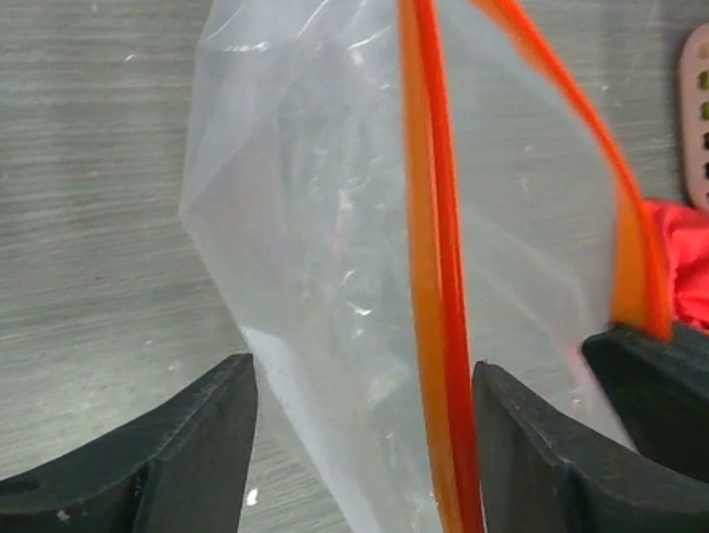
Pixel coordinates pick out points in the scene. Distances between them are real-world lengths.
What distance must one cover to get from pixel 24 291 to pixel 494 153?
0.918 feet

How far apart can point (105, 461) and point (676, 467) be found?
11.1 cm

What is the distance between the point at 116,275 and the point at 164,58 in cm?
10.5

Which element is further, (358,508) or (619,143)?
(619,143)

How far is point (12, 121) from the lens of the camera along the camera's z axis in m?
0.276

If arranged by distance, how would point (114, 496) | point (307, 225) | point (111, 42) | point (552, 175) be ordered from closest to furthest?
point (114, 496)
point (111, 42)
point (307, 225)
point (552, 175)

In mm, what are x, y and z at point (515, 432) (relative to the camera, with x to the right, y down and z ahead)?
(27, 28, 102)

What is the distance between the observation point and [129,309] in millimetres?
302

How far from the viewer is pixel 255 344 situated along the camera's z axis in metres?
0.333

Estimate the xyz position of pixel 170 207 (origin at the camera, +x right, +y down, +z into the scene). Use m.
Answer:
(-0.089, -0.028, 0.310)

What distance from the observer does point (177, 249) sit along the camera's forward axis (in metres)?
0.312

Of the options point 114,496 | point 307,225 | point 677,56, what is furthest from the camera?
point 677,56

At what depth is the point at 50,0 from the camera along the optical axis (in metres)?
0.282

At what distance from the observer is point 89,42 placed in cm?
28.9

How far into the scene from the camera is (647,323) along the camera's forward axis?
0.421 feet

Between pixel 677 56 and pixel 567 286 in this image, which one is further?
pixel 677 56

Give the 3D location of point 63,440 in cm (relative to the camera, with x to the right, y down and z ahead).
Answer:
(-13.5, 8.1, 29.0)

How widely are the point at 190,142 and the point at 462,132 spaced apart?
0.169m

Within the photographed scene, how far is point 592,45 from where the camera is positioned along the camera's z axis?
0.444 metres

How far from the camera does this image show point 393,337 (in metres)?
0.362

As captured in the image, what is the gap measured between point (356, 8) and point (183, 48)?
99 mm

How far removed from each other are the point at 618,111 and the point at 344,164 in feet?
0.766

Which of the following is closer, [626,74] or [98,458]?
[98,458]
